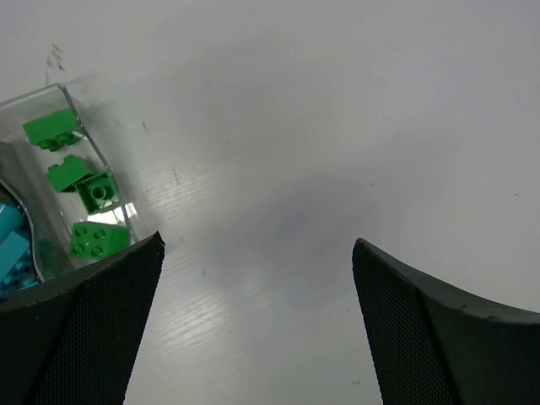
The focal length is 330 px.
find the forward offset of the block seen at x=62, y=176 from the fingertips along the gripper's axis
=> 12.0 cm.
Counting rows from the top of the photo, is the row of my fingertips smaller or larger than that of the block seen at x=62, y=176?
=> Larger.
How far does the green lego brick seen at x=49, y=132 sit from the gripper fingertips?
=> 24.7 cm.
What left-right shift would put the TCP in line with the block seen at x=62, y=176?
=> 17.8 cm left.
